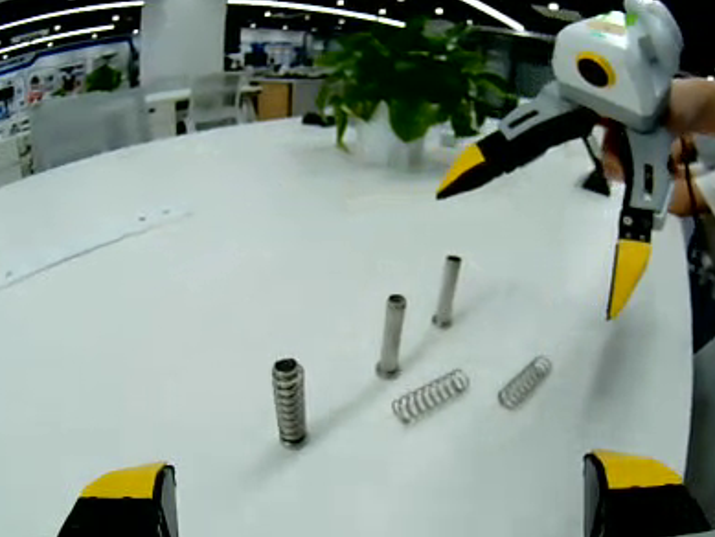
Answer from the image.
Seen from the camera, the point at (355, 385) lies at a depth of 245 mm.
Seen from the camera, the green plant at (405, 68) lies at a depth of 577 mm.
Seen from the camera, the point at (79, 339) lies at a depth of 255 mm.
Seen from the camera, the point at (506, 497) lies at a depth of 172 mm.
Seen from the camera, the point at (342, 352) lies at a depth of 273 mm.
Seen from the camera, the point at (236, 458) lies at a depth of 189 mm.
